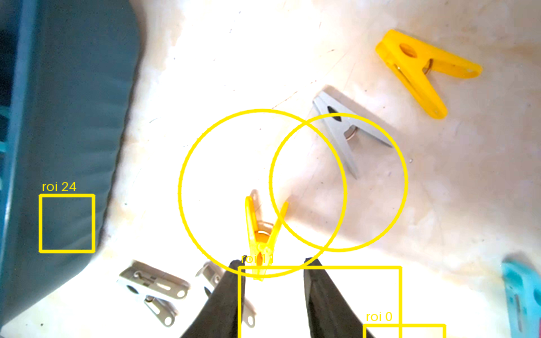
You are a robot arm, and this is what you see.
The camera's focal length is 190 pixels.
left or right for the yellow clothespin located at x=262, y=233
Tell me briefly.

Left for the yellow clothespin located at x=262, y=233.

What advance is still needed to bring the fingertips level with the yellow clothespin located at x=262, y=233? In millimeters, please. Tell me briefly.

Close to 40 mm.

